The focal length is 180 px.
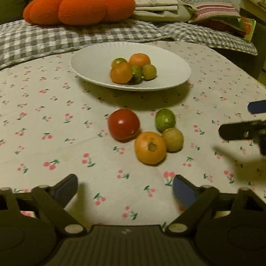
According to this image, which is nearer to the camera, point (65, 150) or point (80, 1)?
point (65, 150)

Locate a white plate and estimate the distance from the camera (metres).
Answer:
(90, 68), 0.287 metres

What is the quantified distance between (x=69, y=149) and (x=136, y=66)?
183 millimetres

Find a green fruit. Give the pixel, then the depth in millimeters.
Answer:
[165, 119], 210 millimeters

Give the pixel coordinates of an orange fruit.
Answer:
(150, 147)

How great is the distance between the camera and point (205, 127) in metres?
0.238

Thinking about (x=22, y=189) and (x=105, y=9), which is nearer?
(x=22, y=189)

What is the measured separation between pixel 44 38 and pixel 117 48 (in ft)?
0.638

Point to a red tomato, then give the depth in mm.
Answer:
[124,124], 193 mm

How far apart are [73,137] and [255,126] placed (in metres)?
0.198

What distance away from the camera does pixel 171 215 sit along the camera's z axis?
0.147 m

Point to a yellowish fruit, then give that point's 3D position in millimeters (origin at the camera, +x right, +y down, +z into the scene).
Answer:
[172, 139], at (44, 7, 191)

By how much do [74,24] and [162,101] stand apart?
1.081 ft

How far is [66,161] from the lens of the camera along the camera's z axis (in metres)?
0.180

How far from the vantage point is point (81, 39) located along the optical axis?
0.393 metres

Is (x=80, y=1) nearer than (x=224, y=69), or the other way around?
(x=80, y=1)

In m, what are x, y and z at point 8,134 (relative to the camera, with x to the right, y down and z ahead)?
(-0.170, 0.001, 0.197)

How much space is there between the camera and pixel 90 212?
145mm

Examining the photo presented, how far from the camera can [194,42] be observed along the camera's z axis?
51.9 centimetres

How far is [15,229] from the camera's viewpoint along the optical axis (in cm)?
4.9

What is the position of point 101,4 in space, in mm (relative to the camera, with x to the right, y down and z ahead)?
(-78, -339, 371)

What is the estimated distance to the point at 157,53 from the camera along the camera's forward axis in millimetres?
347
